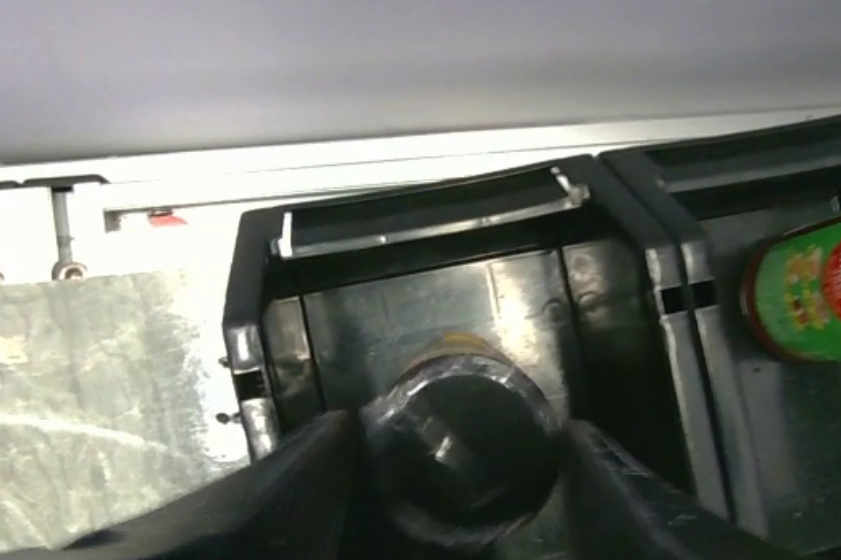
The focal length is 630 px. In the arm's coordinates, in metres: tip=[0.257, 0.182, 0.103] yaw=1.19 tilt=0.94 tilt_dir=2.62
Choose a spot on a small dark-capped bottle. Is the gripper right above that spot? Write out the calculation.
Small dark-capped bottle: at (464, 431)
Where the gripper would land: (456, 430)
Offset right in the image ≈ 0.000 m
Offset up in the image ≈ 0.001 m
Image right, in the arm's axes = (cos(yaw), sin(yaw)) = (cos(1.19), sin(1.19)) = (0.372, 0.928)
Image up, in the arm's axes = (-sin(yaw), cos(yaw)) = (-0.928, 0.372)
Move = offset right * image right + offset up * image up = 0.000 * (0.372, 0.928) + 0.001 * (-0.928, 0.372) = (-0.001, 0.000) m
Target = tip + move = (0.257, 0.182) + (-0.001, 0.000) = (0.256, 0.182) m
Distance to move = sqrt((-0.001)^2 + 0.000^2) = 0.001 m
Lined up (within 0.02 m)? 0.001 < 0.02, so yes
